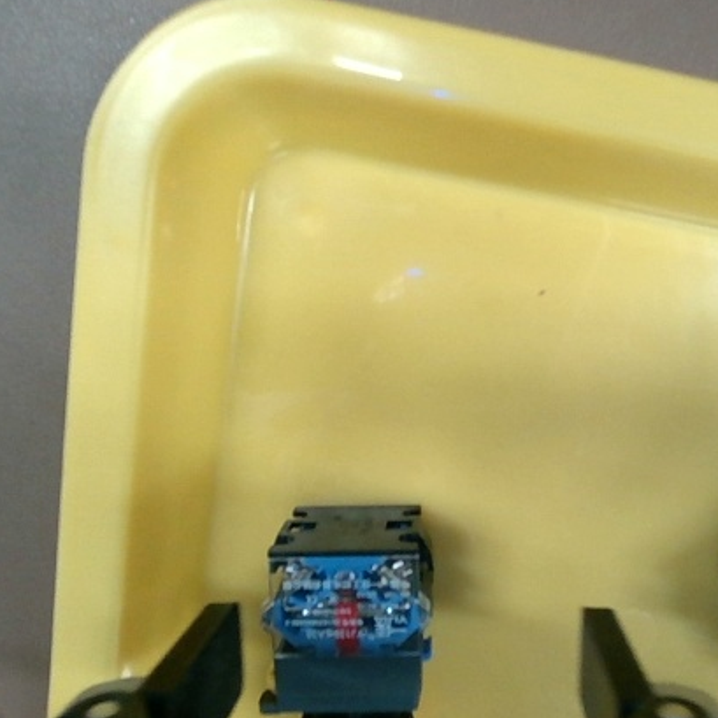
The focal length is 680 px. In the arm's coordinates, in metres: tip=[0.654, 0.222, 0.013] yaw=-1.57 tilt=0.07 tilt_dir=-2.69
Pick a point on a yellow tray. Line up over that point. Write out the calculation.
Yellow tray: pixel (618, 315)
Spot straight below the gripper: (416, 630)
Gap right in the picture ≈ 0.052 m
Gap up in the picture ≈ 0.074 m
Picture right, in the arm's axes = (cos(yaw), sin(yaw)) = (cos(-1.57), sin(-1.57)) = (0.001, -1.000)
Picture up, in the arm's axes = (-sin(yaw), cos(yaw)) = (1.000, 0.001)
Move = gap right · picture right + gap up · picture up = 0.052 · (0.001, -1.000) + 0.074 · (1.000, 0.001) = (0.074, -0.052) m
New position = tip + move = (0.654, 0.222) + (0.074, -0.052) = (0.728, 0.170) m
Distance to move = √(0.074² + (-0.052)²) = 0.090 m
Lined up before the move (within 0.02 m)? 0.090 ≥ 0.02, so no
